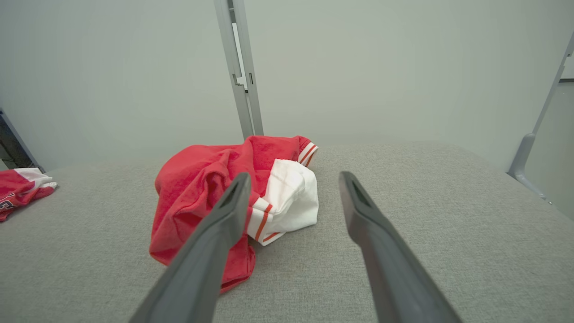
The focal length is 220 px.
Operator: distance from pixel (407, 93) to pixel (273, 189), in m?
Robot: 0.667 meters
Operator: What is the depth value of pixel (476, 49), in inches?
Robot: 24.7 inches
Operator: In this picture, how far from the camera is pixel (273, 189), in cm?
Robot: 22.1 centimeters
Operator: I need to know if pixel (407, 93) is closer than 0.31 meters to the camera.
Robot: No
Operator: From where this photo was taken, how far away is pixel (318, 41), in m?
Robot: 0.645 meters
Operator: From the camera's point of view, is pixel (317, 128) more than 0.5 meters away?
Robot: Yes
